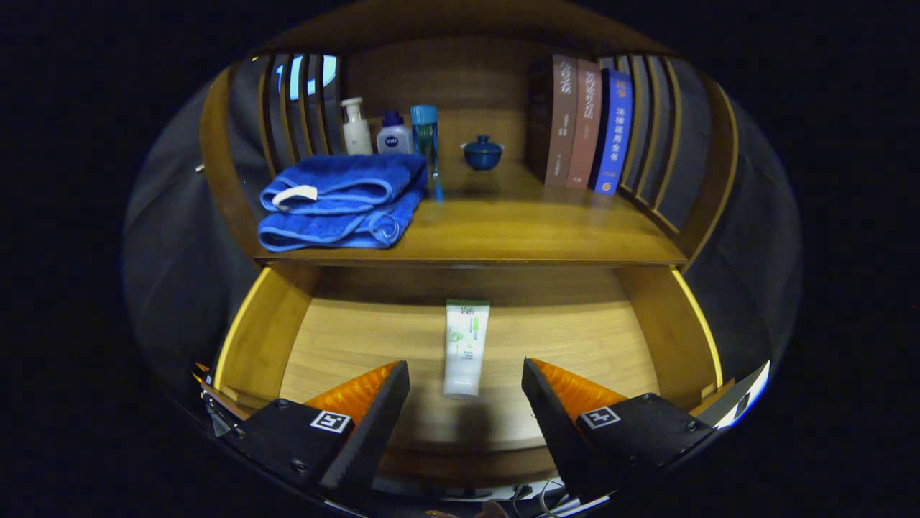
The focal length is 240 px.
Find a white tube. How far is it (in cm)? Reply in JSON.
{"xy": [468, 311], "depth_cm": 29.6}
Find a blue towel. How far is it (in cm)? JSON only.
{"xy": [359, 182], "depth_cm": 19.9}
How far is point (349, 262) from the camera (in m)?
0.20
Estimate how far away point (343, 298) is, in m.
0.31
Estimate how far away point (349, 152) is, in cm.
31.1
